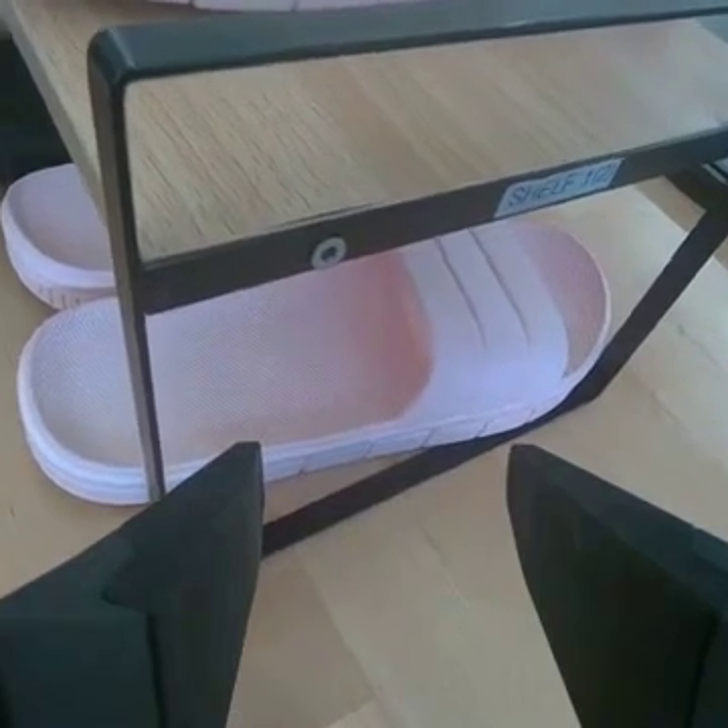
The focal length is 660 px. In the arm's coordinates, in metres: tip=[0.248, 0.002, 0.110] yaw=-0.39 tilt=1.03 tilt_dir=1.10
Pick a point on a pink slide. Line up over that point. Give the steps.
Pink slide: at (401, 352)
Going straight down, the gripper lands at: (316, 669)
Offset right in the image ≈ 0.027 m
Offset up in the image ≈ 0.108 m
Image right, in the arm's axes = (cos(yaw), sin(yaw)) = (cos(-0.39), sin(-0.39)) = (0.925, -0.380)
Image up, in the arm's axes = (-sin(yaw), cos(yaw)) = (0.380, 0.925)
Move = offset right × image right + offset up × image up = 0.027 × (0.925, -0.380) + 0.108 × (0.380, 0.925) = (0.066, 0.090) m
Goal = tip + move = (0.248, 0.002) + (0.066, 0.090) = (0.314, 0.092) m
Length of the move = √(0.066² + 0.090²) = 0.112 m
Lined up already (within 0.02 m)? 0.112 ≥ 0.02, so no
